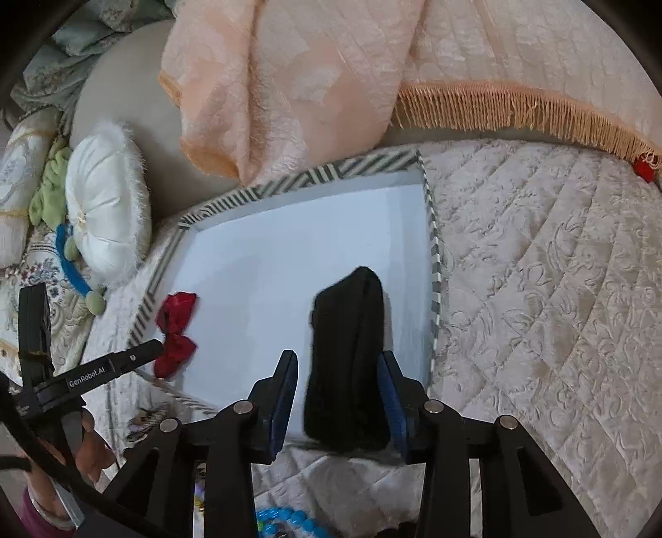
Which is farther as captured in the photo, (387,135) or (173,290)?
(173,290)

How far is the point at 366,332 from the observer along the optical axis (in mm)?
132

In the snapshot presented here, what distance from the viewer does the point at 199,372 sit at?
0.212 meters

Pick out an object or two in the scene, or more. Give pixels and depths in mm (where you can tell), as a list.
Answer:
- peach fringed pillow (289, 83): 217 mm
- white round cushion (108, 203)

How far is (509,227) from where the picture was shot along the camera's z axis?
0.160 metres

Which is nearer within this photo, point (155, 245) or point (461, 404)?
point (461, 404)

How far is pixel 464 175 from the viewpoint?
20.1cm

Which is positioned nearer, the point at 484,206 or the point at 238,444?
the point at 238,444

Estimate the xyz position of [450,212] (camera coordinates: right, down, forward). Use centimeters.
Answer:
(9.7, -6.7, 18.9)

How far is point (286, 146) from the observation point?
28.8 centimetres

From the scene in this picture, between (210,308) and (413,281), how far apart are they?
20.0cm

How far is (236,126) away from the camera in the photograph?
0.871ft

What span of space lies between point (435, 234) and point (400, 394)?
0.099m

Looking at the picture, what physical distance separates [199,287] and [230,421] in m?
0.243

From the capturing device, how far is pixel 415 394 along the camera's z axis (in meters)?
0.084

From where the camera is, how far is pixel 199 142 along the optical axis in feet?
0.905

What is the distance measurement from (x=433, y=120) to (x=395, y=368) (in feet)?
0.831

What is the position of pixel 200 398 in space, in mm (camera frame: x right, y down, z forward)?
(-121, 96, 197)
